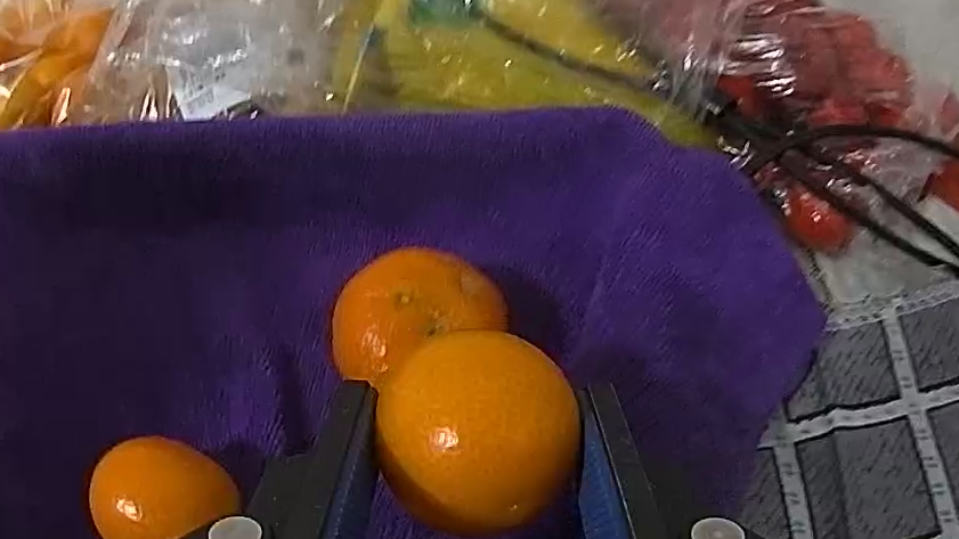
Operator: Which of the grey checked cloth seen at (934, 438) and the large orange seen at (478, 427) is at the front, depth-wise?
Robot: large orange
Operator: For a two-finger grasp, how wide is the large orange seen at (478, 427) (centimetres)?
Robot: 3.1
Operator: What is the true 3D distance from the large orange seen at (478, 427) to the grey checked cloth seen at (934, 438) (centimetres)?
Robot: 13.0
